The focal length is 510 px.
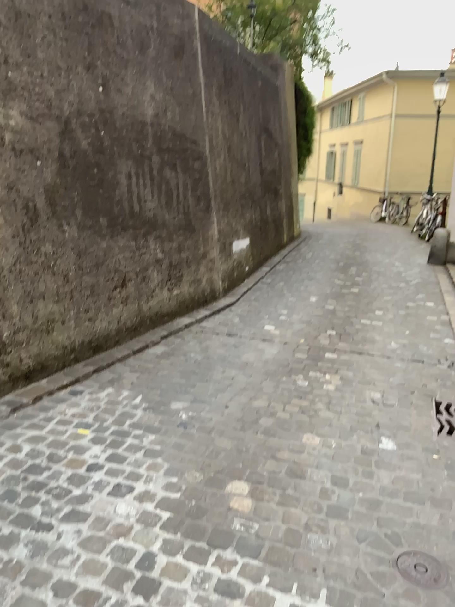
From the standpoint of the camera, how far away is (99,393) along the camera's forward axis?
9.80ft

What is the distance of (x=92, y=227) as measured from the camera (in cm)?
348

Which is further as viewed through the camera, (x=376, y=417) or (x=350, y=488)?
(x=376, y=417)

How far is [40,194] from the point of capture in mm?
3039

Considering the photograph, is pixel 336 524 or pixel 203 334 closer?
pixel 336 524

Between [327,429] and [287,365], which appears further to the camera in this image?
[287,365]

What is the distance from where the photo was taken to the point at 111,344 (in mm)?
3721

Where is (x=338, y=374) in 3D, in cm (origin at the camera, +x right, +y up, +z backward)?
(74, -49, -342)

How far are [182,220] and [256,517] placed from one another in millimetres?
3101

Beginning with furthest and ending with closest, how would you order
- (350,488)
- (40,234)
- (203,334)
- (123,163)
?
(203,334), (123,163), (40,234), (350,488)

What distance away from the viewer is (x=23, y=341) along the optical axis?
295 centimetres

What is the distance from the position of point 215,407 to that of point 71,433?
794 mm

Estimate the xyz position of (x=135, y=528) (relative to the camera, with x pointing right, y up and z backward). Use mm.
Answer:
(-346, -840, -1881)

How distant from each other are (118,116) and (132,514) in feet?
9.21

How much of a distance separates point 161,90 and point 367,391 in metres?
2.90

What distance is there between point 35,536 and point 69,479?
0.34 meters

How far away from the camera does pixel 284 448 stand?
2.48m

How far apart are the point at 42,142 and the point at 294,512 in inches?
97.5

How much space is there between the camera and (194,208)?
15.7 feet

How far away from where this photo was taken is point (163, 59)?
4.23m

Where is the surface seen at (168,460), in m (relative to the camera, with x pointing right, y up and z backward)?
(-0.28, -0.73, -2.33)

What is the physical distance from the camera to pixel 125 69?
3.75 m

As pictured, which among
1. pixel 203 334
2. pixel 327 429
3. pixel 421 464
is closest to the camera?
pixel 421 464
